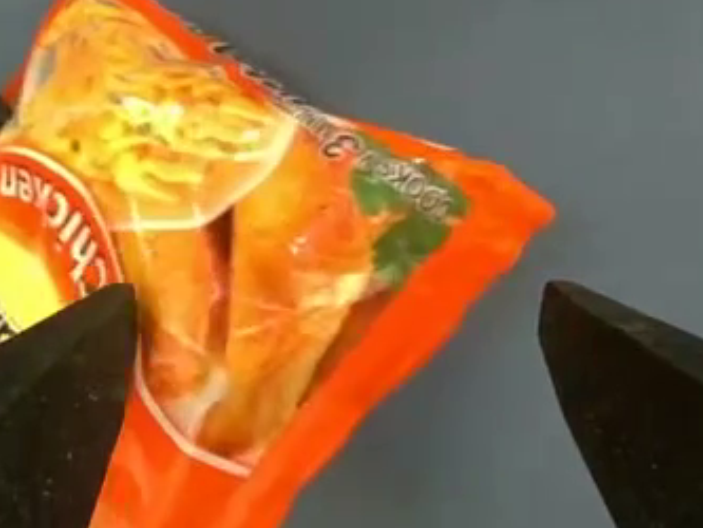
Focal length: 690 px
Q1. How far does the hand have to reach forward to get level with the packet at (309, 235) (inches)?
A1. Roughly 0.3 in ahead of the tips.

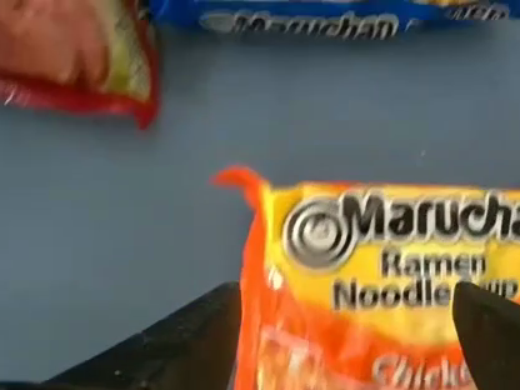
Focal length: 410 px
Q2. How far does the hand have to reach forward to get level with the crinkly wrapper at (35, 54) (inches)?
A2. Roughly 1.1 in ahead of the tips.

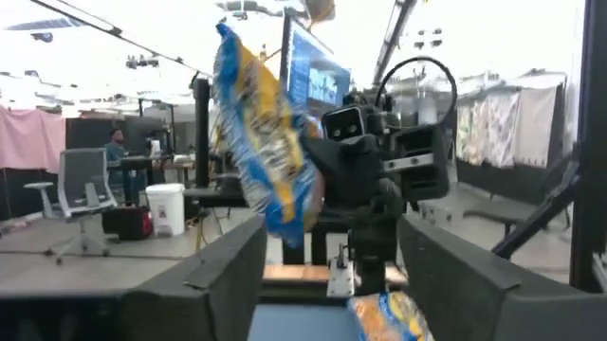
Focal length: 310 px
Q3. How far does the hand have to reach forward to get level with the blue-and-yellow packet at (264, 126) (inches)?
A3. Roughly 4.2 in ahead of the tips.

